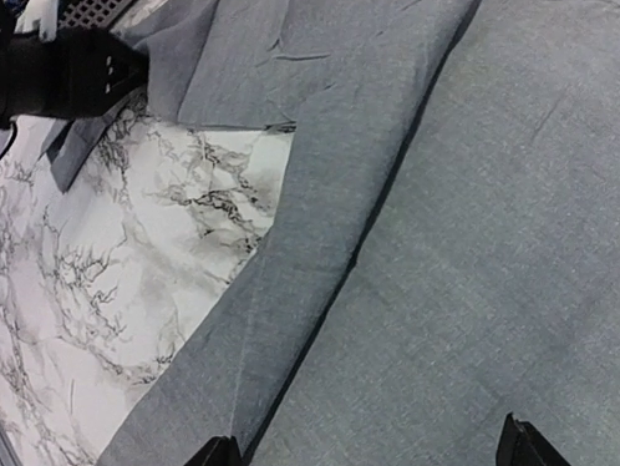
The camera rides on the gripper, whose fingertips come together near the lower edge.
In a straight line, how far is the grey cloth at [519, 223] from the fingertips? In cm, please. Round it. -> 13 centimetres.
